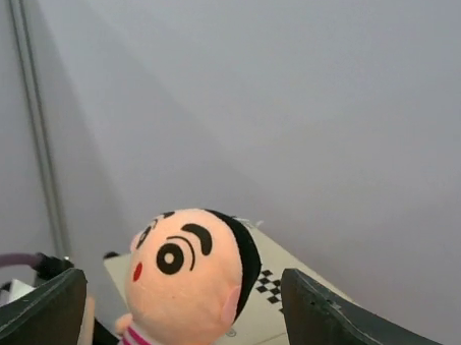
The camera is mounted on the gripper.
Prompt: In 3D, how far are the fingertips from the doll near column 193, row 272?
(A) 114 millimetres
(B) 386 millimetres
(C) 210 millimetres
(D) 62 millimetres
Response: (A)

